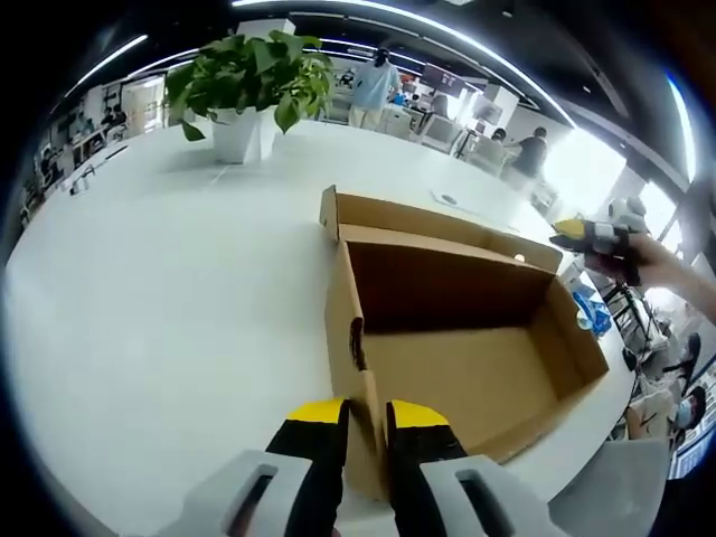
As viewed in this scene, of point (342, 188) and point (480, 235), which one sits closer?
point (480, 235)

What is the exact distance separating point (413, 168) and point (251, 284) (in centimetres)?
56.7

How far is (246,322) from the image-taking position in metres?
0.193

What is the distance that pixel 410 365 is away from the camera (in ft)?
0.638

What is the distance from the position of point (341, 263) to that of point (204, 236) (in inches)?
8.53

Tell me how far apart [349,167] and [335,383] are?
1.542 feet

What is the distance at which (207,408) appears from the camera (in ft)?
0.442

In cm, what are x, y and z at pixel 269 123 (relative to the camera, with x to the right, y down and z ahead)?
(-20.1, -33.8, 35.5)

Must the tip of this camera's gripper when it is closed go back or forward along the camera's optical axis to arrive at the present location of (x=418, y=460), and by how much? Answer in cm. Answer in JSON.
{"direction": "back", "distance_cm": 6.4}

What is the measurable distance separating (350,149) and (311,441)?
26.67 inches

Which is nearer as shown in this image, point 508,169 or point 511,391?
point 511,391

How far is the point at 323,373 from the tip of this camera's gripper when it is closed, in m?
0.073

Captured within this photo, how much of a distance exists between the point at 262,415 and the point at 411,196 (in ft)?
1.496

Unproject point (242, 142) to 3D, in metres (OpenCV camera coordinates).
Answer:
(-0.248, -0.291, 0.345)

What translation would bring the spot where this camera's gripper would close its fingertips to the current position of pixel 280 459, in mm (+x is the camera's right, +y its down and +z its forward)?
(-25, 3, -67)

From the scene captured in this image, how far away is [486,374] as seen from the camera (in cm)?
20.7

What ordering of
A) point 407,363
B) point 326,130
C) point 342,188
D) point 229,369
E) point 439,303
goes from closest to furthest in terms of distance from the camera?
point 229,369 < point 407,363 < point 439,303 < point 342,188 < point 326,130

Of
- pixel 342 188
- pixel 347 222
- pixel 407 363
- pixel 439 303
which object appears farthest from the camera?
pixel 342 188

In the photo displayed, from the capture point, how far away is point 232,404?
14.5 cm

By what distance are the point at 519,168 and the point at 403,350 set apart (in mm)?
3366

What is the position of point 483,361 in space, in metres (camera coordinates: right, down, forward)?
(0.120, 0.074, 0.217)

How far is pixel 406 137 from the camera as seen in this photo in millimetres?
2379

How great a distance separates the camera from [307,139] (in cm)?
56.5

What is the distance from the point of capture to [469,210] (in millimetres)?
509

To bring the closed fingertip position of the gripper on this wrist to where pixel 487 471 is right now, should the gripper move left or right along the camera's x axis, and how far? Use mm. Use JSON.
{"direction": "right", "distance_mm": 38}

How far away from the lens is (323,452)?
65 millimetres

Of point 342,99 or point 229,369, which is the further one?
point 342,99
